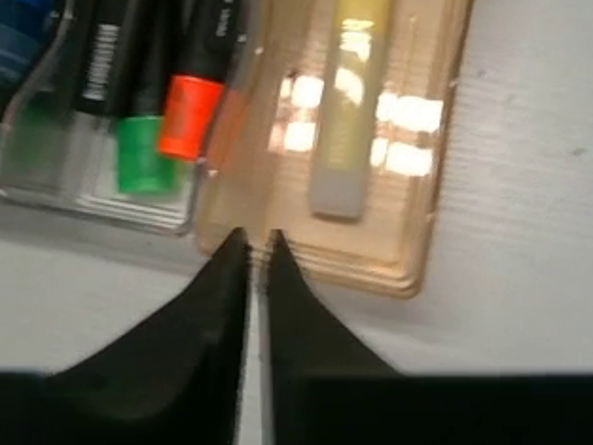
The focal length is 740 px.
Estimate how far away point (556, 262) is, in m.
0.300
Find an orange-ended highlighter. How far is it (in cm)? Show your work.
Pixel: (205, 53)
Opposite edges: (186, 34), (233, 47)
Span in the image = √((233 - 186)² + (47 - 34)²) = 49 px
Actual span ≈ 2.1 cm
Depth = focal length · actual span / span in the image = 740 · 2.1 / 49 = 31.7 cm
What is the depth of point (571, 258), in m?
0.299
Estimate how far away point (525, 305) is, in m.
0.300
